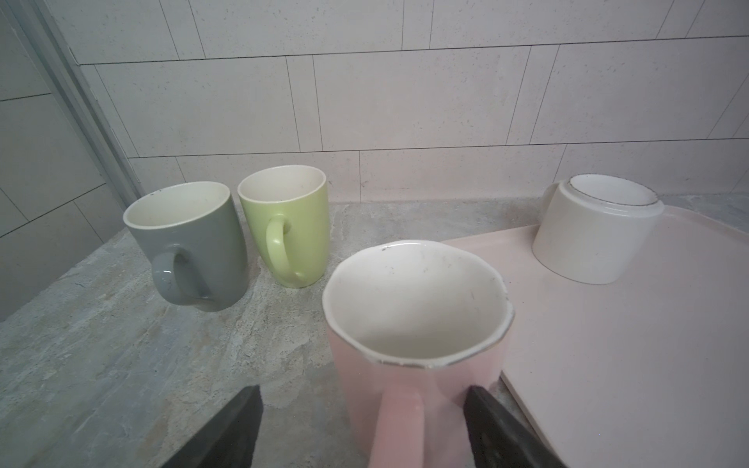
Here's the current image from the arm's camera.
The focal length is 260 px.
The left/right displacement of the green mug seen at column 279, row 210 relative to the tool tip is 6.9cm left.
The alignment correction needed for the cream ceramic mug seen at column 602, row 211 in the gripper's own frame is 21.7cm right and 0.6cm up.
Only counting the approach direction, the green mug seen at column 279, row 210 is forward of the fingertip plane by 14.1cm.
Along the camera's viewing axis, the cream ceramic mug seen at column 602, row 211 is 23.8cm out.
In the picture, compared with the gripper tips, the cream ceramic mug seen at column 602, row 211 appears higher.
